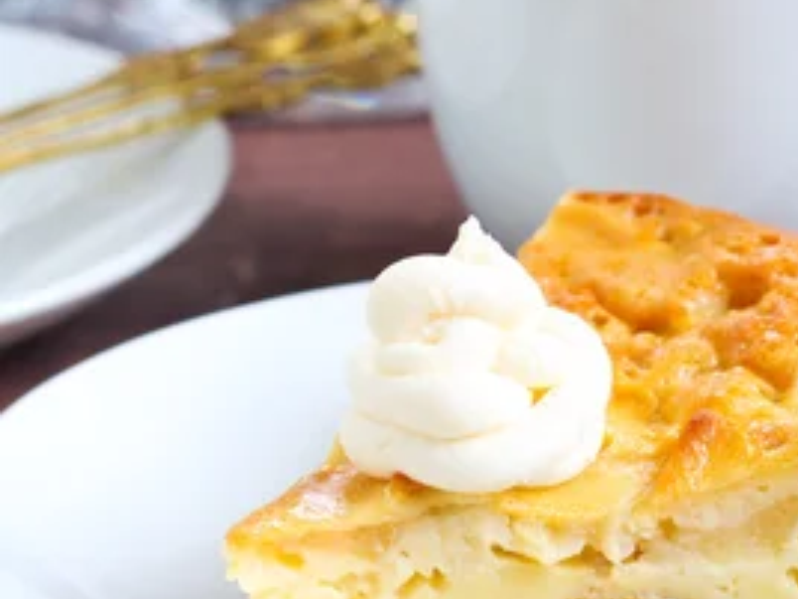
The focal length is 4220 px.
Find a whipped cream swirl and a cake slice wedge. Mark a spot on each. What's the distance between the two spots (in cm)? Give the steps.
Whipped cream swirl: pixel (474, 376), depth ~ 50.1 cm
Cake slice wedge: pixel (683, 487), depth ~ 50.2 cm
Difference in the image plane ~ 2.8 cm
Depth difference = 50.2 - 50.1 = 0.1 cm
Distance = sqrt(difference in the image plane**2 + depth difference**2) = sqrt(2.8**2 + 0.1**2) = 2.8 cm
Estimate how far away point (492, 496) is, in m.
0.501
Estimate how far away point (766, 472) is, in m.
0.504
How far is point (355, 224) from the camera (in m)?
0.666
